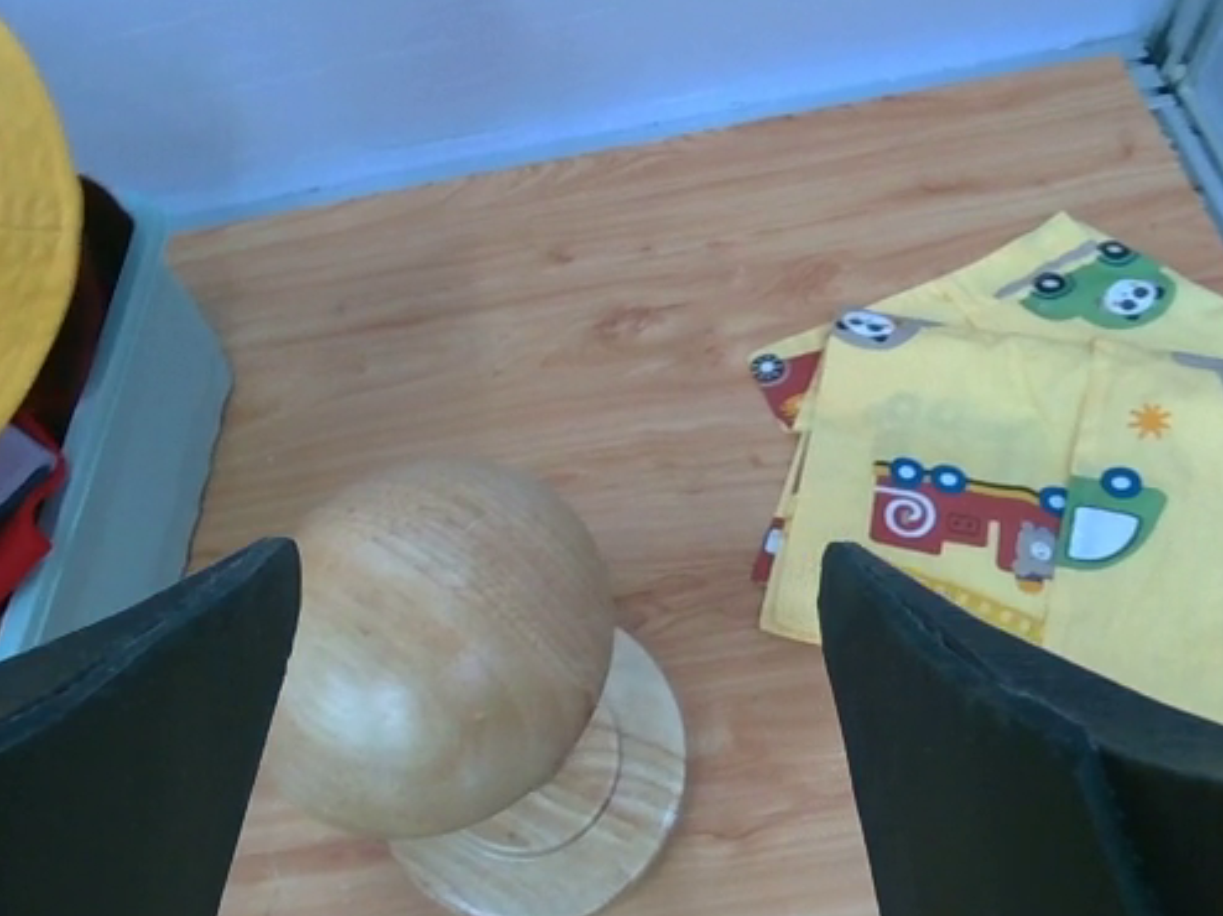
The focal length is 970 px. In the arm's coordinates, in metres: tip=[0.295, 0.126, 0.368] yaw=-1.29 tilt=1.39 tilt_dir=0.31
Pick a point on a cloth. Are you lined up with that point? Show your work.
Cloth: at (1063, 434)
Going straight down, the gripper lands at: (701, 854)
Error right in the picture ≈ 0.206 m
Error up in the picture ≈ 0.201 m
Picture right, in the arm's axes = (cos(yaw), sin(yaw)) = (cos(-1.29), sin(-1.29)) = (0.277, -0.961)
Picture up, in the arm's axes = (-sin(yaw), cos(yaw)) = (0.961, 0.277)
Move = error right * picture right + error up * picture up = 0.206 * (0.277, -0.961) + 0.201 * (0.961, 0.277) = (0.250, -0.142) m
Target = tip + move = (0.295, 0.126) + (0.250, -0.142) = (0.545, -0.016) m
Length of the move = sqrt(0.250^2 + (-0.142)^2) = 0.288 m
Lined up (within 0.02 m)? 0.288 >= 0.02, so no
